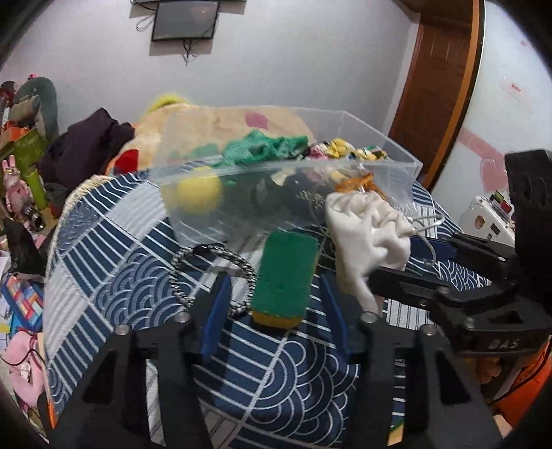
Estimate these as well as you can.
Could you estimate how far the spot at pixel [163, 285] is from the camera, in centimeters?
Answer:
14.0
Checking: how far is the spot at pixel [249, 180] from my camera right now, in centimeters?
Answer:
13.8
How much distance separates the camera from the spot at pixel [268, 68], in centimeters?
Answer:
121.7
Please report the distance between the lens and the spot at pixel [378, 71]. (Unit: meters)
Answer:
1.465
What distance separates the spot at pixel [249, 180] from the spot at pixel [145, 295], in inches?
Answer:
4.5
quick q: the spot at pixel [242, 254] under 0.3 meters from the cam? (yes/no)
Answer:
Yes
